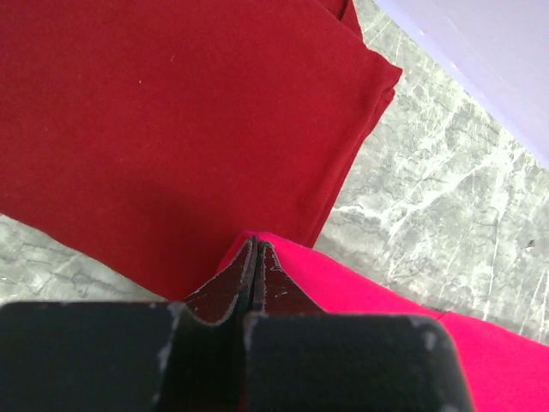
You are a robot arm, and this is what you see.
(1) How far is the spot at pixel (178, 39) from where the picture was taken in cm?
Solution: 18.1
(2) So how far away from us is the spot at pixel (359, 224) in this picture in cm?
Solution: 25.7
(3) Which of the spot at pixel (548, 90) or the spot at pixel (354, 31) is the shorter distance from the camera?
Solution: spot at pixel (354, 31)
